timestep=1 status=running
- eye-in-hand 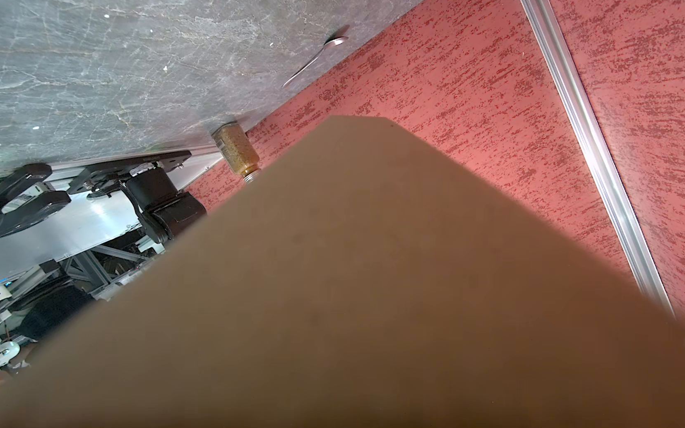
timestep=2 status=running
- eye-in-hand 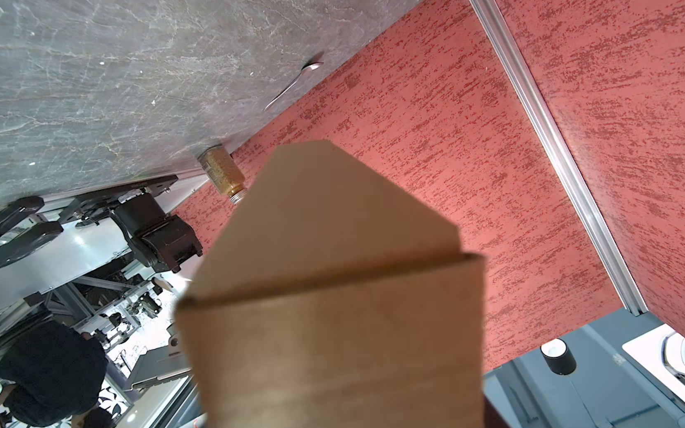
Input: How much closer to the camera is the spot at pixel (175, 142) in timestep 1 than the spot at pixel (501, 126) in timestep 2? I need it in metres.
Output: 0.180 m
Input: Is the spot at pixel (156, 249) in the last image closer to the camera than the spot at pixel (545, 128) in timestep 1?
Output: yes
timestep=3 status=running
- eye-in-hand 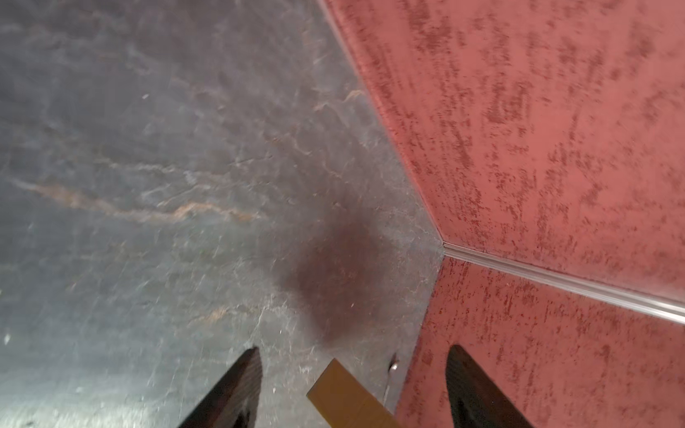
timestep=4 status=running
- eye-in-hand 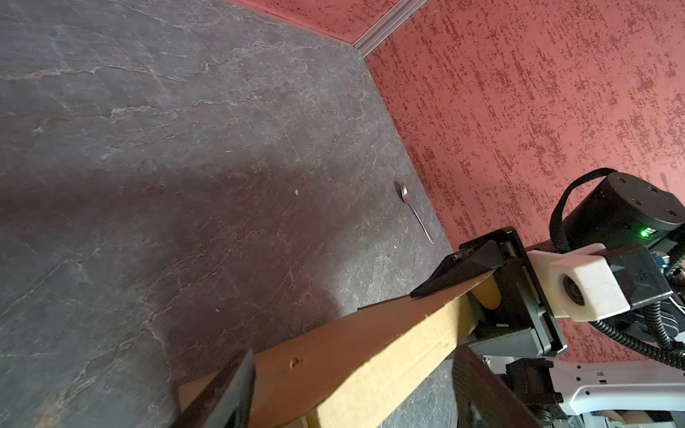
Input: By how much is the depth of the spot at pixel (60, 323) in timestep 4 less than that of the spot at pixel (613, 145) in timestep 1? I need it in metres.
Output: 0.390 m
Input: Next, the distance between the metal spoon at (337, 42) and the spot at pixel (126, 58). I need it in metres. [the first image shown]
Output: 0.325 m
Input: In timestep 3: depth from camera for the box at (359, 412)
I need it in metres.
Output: 0.254 m
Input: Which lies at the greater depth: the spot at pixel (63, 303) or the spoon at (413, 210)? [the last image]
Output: the spoon at (413, 210)
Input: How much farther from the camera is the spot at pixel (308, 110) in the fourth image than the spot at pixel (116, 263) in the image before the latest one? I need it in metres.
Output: 0.237 m
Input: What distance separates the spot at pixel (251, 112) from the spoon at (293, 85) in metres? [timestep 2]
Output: 0.098 m
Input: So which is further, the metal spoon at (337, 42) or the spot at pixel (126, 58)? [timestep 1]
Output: the metal spoon at (337, 42)
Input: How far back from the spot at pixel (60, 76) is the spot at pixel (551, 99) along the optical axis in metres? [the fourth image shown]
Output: 0.373 m
